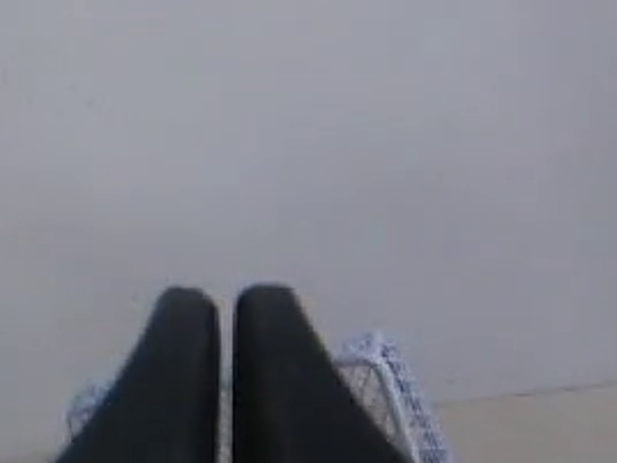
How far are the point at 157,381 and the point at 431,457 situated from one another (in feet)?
2.116

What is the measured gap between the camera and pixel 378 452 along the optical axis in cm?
8.8

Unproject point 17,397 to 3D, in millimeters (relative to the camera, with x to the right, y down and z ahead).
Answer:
(-218, 123, 865)

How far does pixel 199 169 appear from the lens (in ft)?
2.462

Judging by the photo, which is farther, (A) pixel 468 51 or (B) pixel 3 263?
(B) pixel 3 263

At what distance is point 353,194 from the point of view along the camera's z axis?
0.747 metres

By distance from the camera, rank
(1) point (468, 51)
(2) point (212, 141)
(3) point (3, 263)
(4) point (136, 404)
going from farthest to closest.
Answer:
(3) point (3, 263), (2) point (212, 141), (1) point (468, 51), (4) point (136, 404)

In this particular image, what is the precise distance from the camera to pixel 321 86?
71.3 cm

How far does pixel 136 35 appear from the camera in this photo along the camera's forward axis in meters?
0.712

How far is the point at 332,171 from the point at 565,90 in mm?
154

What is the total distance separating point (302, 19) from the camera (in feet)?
2.275

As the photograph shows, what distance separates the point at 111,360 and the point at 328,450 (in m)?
0.765

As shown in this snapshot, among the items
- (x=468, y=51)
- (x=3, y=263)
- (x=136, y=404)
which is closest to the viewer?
(x=136, y=404)

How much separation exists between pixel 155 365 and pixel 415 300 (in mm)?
687

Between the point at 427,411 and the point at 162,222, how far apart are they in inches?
8.27

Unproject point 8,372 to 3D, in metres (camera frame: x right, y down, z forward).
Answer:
(-0.222, 0.103, 0.853)

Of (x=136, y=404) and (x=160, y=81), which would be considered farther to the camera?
(x=160, y=81)

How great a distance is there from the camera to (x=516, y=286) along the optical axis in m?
0.764

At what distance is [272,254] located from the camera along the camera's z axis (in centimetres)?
77.5

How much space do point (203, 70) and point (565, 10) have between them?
225 millimetres

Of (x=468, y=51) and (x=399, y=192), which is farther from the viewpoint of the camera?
(x=399, y=192)

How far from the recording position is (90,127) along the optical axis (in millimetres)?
745

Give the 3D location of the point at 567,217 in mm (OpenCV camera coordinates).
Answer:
(163, -10, 735)
